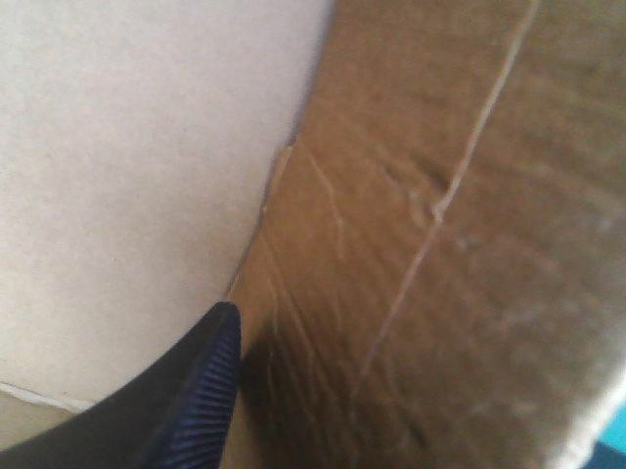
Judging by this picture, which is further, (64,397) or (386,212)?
(64,397)

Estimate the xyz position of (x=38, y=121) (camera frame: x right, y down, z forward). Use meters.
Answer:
(-0.079, -0.026, 0.140)

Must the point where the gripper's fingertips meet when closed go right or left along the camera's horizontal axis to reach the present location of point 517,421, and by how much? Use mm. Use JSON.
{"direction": "right", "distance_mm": 26}

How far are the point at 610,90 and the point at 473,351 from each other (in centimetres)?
4.0

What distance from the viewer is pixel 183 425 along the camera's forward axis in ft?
0.245

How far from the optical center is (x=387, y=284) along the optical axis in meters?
0.088

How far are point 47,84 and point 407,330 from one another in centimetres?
11.9

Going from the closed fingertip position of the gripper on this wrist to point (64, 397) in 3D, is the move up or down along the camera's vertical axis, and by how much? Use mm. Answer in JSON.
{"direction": "down", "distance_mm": 33}

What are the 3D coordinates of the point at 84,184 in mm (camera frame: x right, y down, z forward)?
(-69, -8, 147)

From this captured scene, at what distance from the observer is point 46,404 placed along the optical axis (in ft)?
0.565

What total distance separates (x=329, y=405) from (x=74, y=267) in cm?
10.3

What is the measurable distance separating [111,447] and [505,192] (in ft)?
0.212

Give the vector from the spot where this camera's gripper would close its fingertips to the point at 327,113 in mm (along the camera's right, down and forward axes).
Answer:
(3, -58, 5)

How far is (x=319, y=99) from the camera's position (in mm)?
134

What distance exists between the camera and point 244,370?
0.420ft

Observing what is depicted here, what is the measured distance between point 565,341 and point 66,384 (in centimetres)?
16.6

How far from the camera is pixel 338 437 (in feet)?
0.292

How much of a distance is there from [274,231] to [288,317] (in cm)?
3.1

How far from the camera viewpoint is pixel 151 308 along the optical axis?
16.2cm

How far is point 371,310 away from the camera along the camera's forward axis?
90 mm

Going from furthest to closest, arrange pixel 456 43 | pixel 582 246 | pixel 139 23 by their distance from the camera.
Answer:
pixel 139 23
pixel 456 43
pixel 582 246

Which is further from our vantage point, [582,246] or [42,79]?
[42,79]

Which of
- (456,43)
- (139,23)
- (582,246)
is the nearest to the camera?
(582,246)

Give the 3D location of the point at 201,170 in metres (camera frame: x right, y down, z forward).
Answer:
(-0.034, -0.013, 0.148)

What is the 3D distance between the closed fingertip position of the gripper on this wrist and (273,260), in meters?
0.025

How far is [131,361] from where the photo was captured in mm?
169

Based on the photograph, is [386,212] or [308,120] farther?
[308,120]
